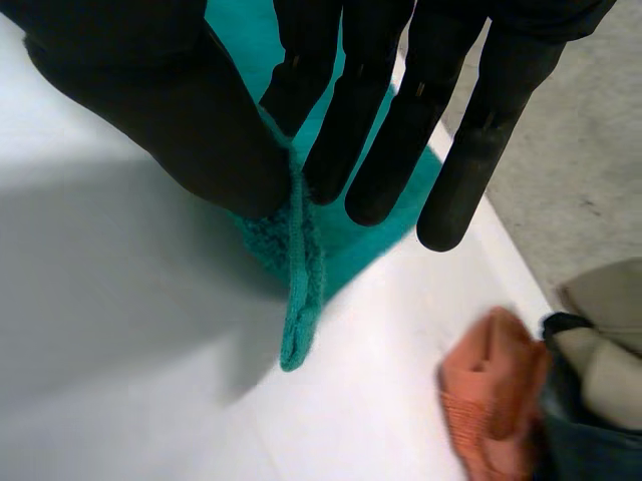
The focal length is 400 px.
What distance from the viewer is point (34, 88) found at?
0.437 feet

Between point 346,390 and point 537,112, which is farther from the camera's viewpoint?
point 537,112

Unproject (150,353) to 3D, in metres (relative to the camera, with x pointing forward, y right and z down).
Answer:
(0.121, -0.051, 0.036)

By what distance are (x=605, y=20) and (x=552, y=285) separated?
13.77 inches

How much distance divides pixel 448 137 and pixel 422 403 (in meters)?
0.47

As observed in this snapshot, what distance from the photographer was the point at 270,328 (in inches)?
6.26

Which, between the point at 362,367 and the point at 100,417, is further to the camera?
the point at 362,367

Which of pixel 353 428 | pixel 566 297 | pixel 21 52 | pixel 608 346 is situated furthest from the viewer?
pixel 566 297

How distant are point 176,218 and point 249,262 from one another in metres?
0.04

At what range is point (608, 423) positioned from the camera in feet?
0.63

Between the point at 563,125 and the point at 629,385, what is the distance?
44.0cm

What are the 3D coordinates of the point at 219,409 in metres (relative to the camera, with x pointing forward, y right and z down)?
(0.129, -0.032, 0.056)

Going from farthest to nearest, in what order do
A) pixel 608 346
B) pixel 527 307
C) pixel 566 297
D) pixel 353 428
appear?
pixel 527 307 > pixel 566 297 > pixel 608 346 > pixel 353 428

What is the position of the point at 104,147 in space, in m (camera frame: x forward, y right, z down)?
(0.143, -0.077, -0.033)

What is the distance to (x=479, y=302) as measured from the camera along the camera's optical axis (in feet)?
1.15

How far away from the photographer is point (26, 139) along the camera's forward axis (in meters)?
0.12

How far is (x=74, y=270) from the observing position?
0.12 metres

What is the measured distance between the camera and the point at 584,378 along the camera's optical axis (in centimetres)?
20.5

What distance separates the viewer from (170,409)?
0.12 metres

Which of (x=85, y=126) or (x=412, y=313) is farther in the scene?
(x=412, y=313)

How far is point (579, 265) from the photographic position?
0.55 m

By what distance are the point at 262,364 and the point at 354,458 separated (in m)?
0.06

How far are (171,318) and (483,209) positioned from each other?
0.49 metres
